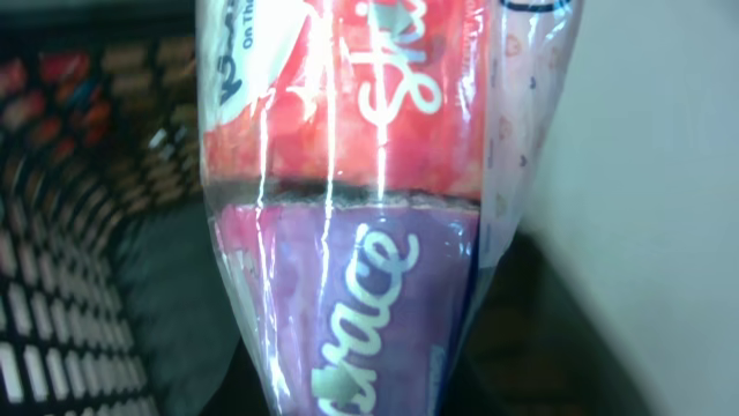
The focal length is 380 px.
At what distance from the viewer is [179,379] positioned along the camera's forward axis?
14.27 inches

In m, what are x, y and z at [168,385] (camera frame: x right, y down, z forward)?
(-0.191, 0.172, 0.358)

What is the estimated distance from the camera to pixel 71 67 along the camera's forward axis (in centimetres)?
25.3

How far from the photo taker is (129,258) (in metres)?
0.396

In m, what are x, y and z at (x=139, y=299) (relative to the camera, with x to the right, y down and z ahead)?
(-0.233, 0.096, 0.382)

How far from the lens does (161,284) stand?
39.3 centimetres

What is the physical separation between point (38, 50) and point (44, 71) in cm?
1.5

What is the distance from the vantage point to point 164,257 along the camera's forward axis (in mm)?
405

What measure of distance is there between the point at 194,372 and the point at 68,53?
11.60 inches

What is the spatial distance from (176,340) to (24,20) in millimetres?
290

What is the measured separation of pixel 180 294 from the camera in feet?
1.294

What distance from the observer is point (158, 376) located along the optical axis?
14.12 inches

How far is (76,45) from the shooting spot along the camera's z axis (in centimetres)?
24.5

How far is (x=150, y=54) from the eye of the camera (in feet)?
0.901

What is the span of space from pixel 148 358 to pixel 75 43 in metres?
0.282

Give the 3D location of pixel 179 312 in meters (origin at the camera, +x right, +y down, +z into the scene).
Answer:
(-0.194, 0.110, 0.387)

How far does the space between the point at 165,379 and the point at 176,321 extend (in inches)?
2.13
